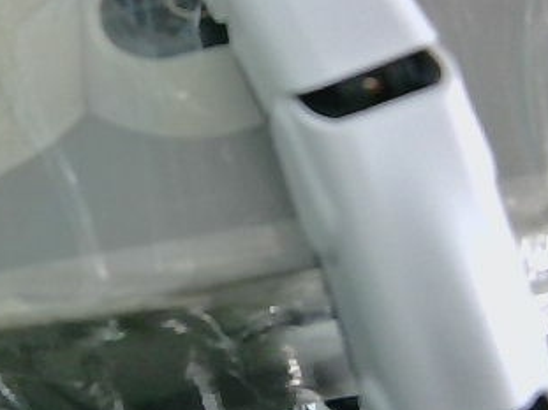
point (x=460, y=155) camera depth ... 0.083 meters.
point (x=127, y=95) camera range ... 0.105 meters.
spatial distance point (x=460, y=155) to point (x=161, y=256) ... 0.036 meters.
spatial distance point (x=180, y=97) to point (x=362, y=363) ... 0.043 meters.
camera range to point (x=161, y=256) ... 0.096 meters.
